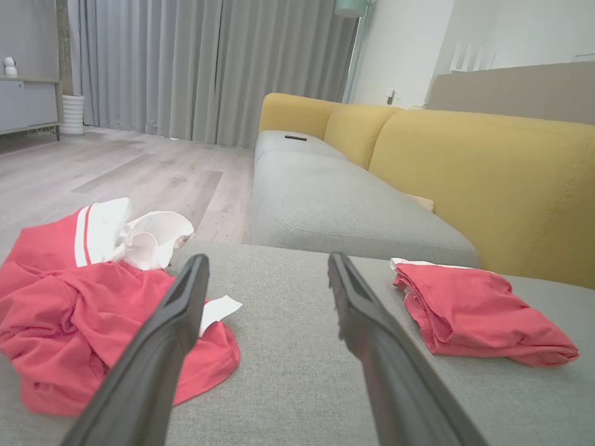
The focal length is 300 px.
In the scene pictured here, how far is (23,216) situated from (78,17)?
10.208 ft

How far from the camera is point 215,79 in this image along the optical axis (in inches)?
136.75

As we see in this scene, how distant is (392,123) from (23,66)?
3.027 m

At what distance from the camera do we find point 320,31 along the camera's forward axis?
11.324 ft

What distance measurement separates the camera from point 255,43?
3404 mm

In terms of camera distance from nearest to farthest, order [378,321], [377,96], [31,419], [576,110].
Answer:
[378,321] < [31,419] < [576,110] < [377,96]

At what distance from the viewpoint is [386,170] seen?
5.125 ft

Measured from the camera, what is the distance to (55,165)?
1858 millimetres

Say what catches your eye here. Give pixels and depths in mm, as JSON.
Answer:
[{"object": "crumpled garment", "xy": [92, 310], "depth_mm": 217}, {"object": "folded garment", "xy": [474, 316], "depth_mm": 356}]

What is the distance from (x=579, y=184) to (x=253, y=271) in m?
0.754

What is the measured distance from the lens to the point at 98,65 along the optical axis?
10.620ft

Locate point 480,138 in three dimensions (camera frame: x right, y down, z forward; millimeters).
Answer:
(556, -257, 980)

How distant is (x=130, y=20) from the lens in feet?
10.323

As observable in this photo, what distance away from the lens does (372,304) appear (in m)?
0.083

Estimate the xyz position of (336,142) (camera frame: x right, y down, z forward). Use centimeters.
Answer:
(30.4, -63.0, 245.4)

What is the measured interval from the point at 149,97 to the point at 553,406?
13.348 feet

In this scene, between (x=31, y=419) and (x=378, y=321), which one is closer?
(x=378, y=321)

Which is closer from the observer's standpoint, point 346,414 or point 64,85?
point 346,414
